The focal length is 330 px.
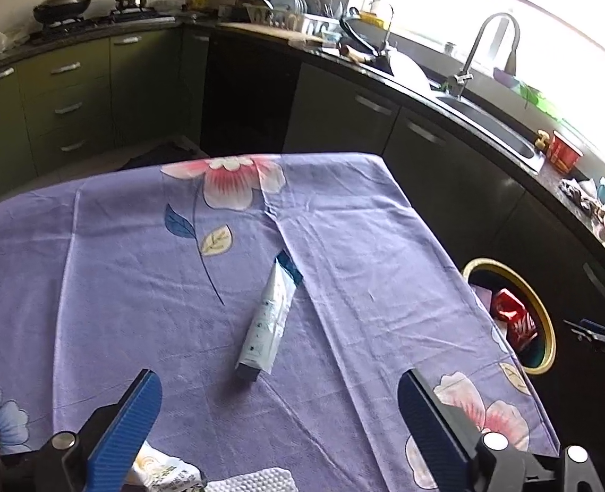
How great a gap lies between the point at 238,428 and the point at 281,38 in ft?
3.846

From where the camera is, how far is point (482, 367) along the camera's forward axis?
30.6 cm

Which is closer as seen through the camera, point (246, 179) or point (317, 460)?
point (317, 460)

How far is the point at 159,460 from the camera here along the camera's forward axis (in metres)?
0.160

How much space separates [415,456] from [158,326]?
24.9 cm

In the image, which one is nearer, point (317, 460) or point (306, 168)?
point (317, 460)

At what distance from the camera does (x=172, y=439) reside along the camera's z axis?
19.2 cm

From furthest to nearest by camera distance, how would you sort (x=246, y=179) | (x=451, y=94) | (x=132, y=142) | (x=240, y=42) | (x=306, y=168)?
(x=132, y=142), (x=240, y=42), (x=451, y=94), (x=306, y=168), (x=246, y=179)

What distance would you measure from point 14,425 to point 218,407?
178mm

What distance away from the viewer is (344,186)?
471 mm

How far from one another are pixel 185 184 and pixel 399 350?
0.999 ft

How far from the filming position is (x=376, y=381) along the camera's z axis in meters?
0.268

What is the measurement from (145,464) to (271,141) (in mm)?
1251

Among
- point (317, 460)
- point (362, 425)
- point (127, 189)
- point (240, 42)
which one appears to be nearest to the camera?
point (317, 460)

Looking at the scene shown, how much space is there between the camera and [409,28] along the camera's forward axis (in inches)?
48.62

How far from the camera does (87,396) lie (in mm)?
193

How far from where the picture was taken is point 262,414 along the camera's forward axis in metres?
0.225

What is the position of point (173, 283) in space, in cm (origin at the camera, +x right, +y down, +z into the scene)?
(-12.1, 3.4, 29.2)

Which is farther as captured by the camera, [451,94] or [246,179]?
[451,94]

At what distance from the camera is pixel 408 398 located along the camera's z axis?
10.1 centimetres

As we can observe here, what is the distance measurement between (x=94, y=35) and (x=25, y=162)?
0.707m

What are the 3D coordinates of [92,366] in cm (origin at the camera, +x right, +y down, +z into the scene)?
(-17.0, 9.3, 21.2)

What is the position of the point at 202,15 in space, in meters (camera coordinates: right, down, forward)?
(-0.548, -1.392, 1.518)
